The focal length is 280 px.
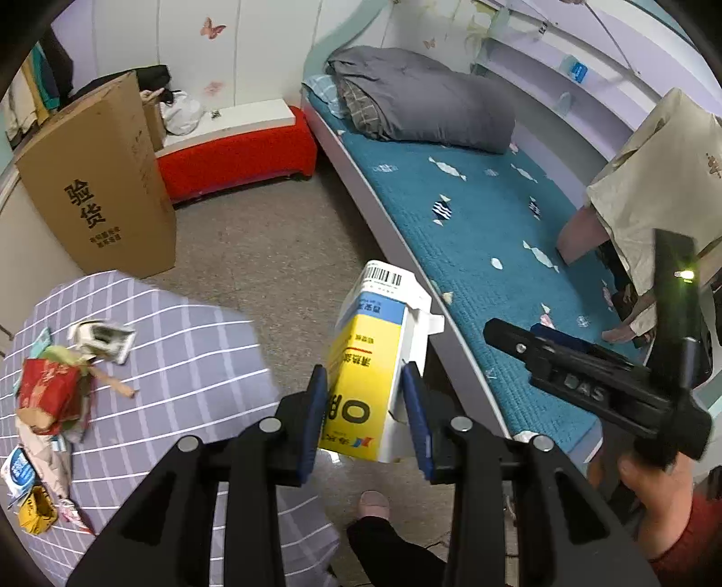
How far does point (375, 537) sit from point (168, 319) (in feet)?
2.328

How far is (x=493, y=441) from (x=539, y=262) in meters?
0.964

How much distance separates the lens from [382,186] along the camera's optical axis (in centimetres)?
84.2

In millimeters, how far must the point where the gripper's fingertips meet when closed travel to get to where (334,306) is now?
948

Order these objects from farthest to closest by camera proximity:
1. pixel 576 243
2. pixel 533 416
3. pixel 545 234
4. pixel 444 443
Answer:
pixel 545 234 > pixel 576 243 > pixel 533 416 > pixel 444 443

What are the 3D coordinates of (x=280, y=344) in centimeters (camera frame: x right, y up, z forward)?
(-29.7, -15.4, 95.7)

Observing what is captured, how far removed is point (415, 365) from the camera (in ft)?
0.371

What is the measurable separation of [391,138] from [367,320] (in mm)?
1083

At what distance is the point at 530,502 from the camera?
0.149 feet

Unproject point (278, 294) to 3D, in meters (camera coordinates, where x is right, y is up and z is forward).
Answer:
(-0.333, 0.028, 1.050)

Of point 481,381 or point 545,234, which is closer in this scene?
point 481,381

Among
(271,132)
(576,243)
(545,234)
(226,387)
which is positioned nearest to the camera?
(226,387)

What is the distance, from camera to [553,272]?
2.665 ft

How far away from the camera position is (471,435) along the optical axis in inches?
2.67

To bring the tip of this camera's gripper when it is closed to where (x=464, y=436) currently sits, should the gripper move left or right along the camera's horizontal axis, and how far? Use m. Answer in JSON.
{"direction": "right", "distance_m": 0.029}

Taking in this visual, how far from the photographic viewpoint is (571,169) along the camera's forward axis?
3.552ft

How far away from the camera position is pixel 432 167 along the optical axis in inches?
37.70

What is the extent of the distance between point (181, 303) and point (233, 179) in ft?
3.807

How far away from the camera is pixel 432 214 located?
2.658ft

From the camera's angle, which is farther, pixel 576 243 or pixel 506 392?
pixel 576 243

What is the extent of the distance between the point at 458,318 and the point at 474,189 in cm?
58.4

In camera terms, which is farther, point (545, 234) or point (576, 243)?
point (545, 234)

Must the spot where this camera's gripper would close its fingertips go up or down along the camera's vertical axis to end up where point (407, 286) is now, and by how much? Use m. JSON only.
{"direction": "up", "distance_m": 0.042}

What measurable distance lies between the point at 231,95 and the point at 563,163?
1.843 meters

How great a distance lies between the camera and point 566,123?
0.975m

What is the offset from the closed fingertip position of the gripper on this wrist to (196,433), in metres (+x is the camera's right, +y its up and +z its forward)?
(-0.154, -0.087, 0.070)

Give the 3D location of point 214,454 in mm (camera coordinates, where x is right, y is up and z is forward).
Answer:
(-43, -44, 63)
